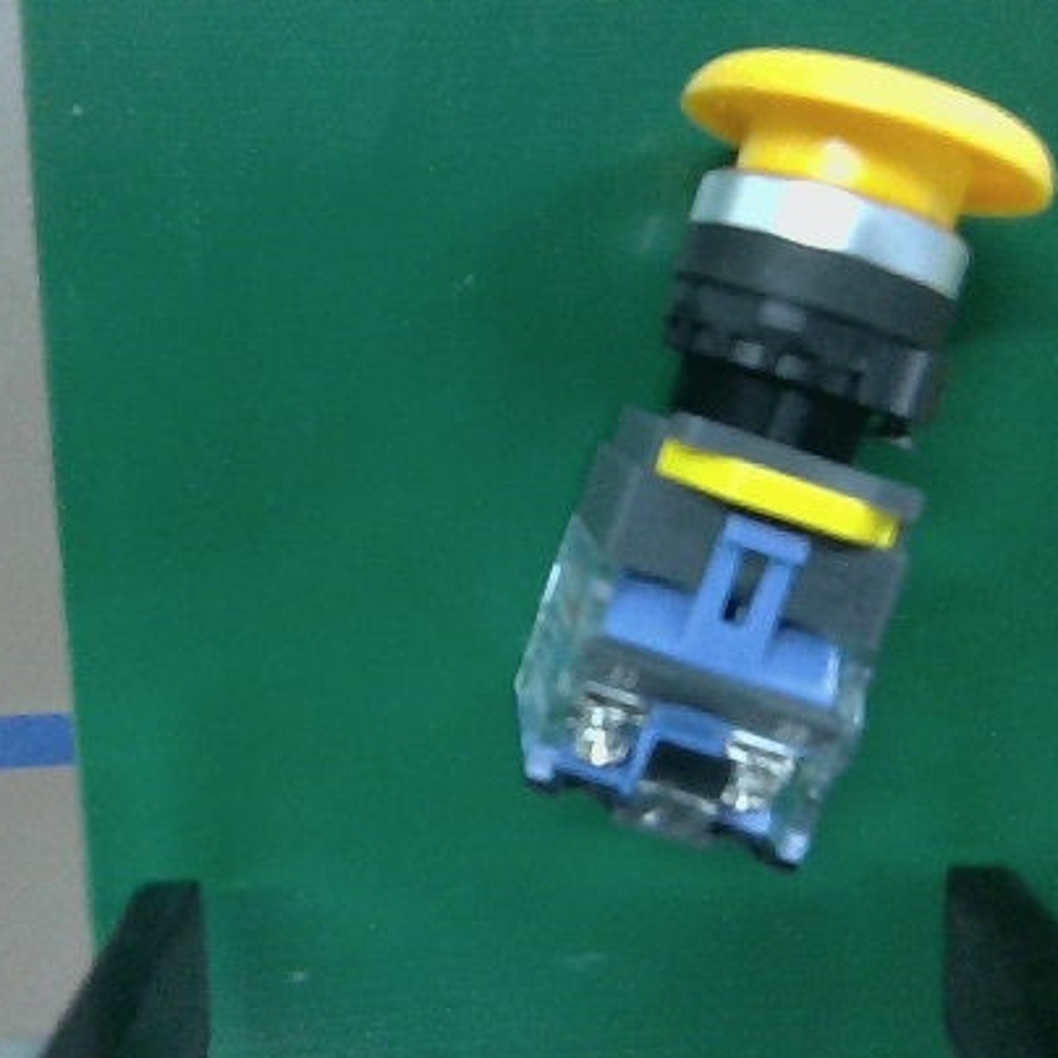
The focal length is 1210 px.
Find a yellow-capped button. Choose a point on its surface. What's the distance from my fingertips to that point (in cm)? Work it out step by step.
Where the fingertips would meet: at (568, 910), depth ≈ 16.0 cm
Yellow-capped button: at (886, 134), depth ≈ 11.7 cm
Ahead = object depth − fingertip depth = 11.7 − 16.0 = -4.3 cm
Right of the fingertips ≈ 2.8 cm
Down from the fingertips ≈ -9.1 cm
Straight-line distance = √(ahead² + right² + down²) = √((-4.3)² + 2.8² + (-9.1)²) = 10.4 cm
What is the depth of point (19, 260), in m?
0.215
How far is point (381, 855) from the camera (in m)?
0.151
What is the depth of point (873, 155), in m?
0.118
